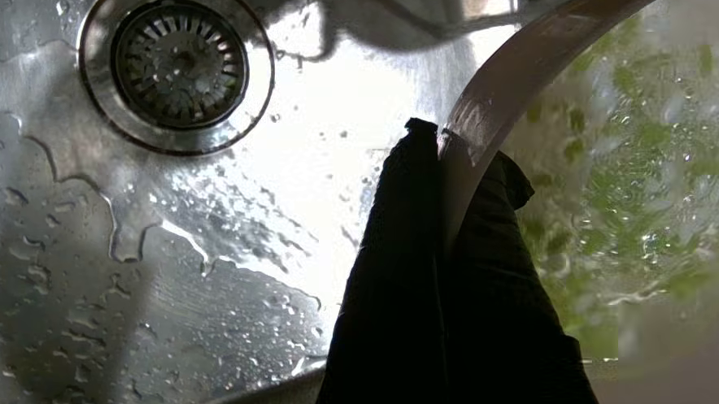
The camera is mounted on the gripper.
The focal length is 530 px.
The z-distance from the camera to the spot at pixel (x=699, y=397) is 15.1 centimeters.
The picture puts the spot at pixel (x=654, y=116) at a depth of 13.6 centimeters.
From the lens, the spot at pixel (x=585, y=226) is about 14.7 centimeters away.
